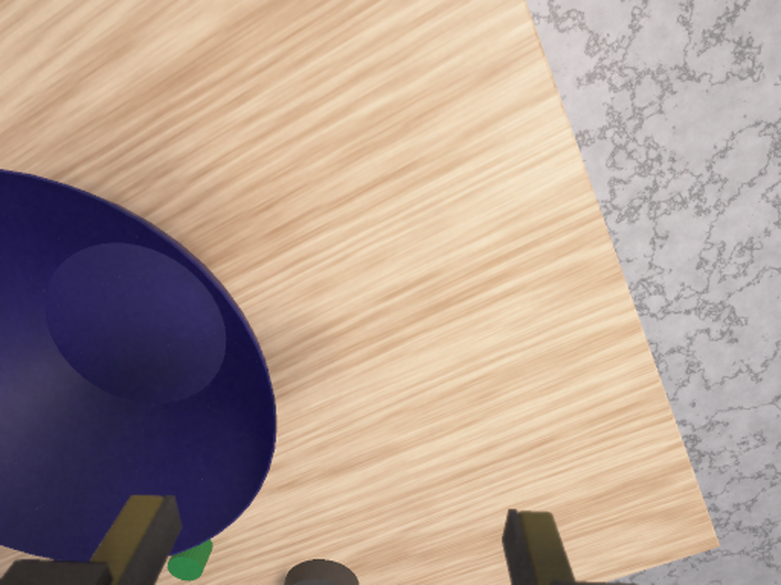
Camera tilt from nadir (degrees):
22 deg
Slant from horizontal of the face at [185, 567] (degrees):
0 deg
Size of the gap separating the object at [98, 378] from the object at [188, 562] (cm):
10 cm
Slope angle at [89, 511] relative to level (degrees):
59 deg
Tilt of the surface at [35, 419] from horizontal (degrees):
54 deg
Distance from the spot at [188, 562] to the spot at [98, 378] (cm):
18 cm
